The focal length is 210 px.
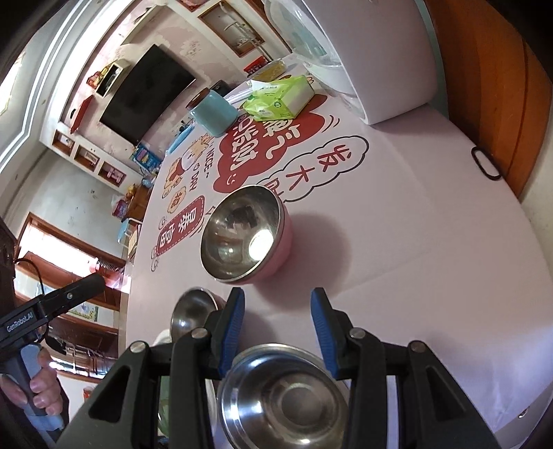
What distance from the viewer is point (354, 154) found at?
266 millimetres

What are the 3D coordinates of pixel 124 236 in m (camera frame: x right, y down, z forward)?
(-1.825, -0.017, 2.047)

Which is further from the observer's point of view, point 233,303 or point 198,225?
point 198,225

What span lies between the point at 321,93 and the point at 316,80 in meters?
0.07

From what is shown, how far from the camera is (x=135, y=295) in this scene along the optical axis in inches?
19.89

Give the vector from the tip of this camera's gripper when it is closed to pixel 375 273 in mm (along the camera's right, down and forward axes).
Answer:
(98, -1, 66)

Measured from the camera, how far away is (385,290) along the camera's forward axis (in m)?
0.18

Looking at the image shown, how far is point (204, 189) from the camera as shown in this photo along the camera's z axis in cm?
46.8

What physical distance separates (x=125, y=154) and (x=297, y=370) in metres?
2.88

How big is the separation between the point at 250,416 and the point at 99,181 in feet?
14.45

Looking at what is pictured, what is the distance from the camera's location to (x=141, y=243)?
0.61 metres

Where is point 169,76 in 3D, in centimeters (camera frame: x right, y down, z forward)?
(-103.7, -155.5, 138.2)

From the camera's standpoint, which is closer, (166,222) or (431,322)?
(431,322)

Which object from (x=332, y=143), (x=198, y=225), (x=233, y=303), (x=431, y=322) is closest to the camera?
(x=233, y=303)

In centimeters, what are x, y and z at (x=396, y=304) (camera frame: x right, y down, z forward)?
(11.3, 6.2, 17.1)

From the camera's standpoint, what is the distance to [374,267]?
0.649 ft

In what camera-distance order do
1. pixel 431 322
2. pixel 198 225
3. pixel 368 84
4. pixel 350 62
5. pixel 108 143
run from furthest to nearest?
1. pixel 108 143
2. pixel 198 225
3. pixel 368 84
4. pixel 350 62
5. pixel 431 322

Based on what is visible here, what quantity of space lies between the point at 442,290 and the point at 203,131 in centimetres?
82.9

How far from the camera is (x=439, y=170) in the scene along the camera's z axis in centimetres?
18.6

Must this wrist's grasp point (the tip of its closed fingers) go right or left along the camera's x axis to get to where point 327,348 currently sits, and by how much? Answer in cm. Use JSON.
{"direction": "right", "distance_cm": 2.0}

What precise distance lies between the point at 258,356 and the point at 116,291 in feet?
12.81

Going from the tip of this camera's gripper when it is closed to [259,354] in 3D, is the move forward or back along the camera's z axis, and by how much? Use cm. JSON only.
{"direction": "forward", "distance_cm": 4.8}

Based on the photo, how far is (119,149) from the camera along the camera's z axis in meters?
1.89

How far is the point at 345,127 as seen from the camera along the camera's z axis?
11.62 inches

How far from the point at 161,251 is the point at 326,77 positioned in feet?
1.68

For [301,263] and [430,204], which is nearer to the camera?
[430,204]

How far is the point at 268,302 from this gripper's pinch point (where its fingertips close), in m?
0.13
